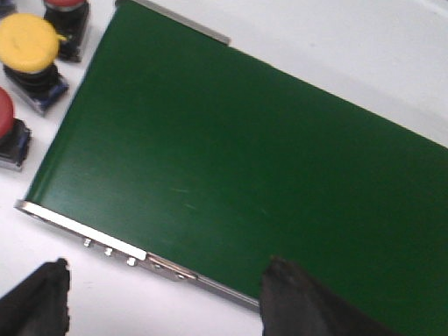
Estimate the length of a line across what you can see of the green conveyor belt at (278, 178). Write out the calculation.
True size: about 14.7 cm
Edges: (231, 287), (317, 88)
Size in pixels = sqrt((317 - 231)^2 + (287 - 88)^2) = 217 px
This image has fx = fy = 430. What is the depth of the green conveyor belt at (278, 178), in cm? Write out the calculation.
Depth = focal length * true size / size in pixels = 430 * 14.7 / 217 = 29.1 cm
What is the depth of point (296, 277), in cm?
10.5
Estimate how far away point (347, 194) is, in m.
0.28
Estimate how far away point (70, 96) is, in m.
0.34
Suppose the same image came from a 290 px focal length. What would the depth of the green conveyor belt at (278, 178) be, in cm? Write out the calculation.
Depth = focal length * true size / size in pixels = 290 * 14.7 / 217 = 19.6 cm
